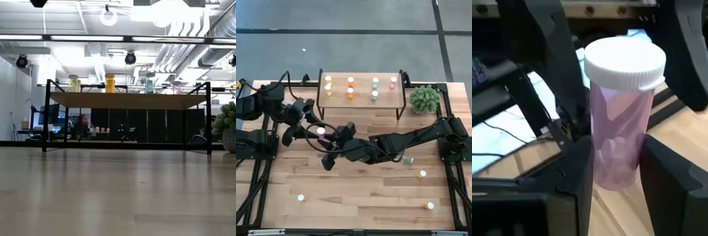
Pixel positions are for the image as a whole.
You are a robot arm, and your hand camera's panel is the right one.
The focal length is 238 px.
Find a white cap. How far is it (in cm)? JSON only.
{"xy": [624, 64], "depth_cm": 7.4}
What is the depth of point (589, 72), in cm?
7.7
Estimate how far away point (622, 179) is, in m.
0.102
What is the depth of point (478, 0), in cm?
12.9
